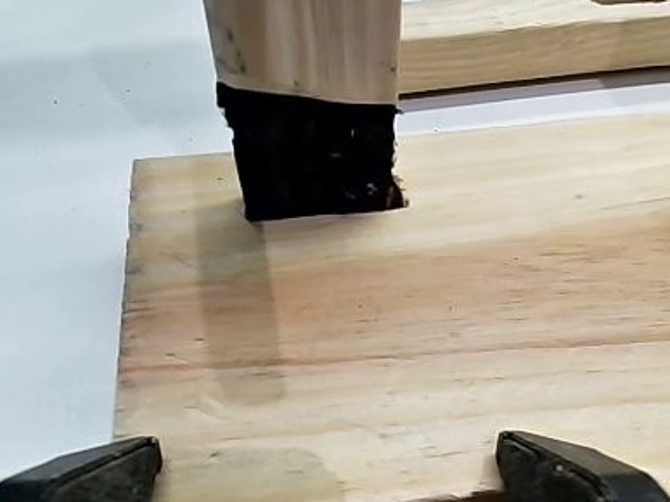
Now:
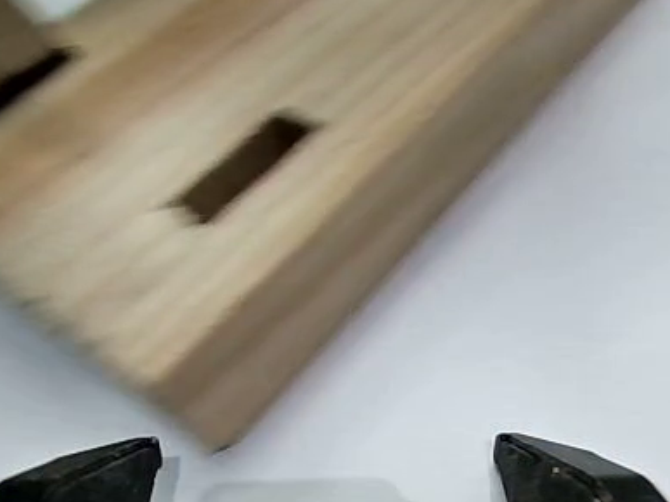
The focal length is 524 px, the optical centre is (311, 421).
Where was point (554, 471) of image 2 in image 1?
on the gripper
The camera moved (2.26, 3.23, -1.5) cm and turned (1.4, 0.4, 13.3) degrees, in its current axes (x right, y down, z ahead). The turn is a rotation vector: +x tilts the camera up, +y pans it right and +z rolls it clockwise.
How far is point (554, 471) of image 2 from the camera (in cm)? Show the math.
Same point in image 1: it moves with the camera, so can't triangulate
Depth ≈ 7.7 cm
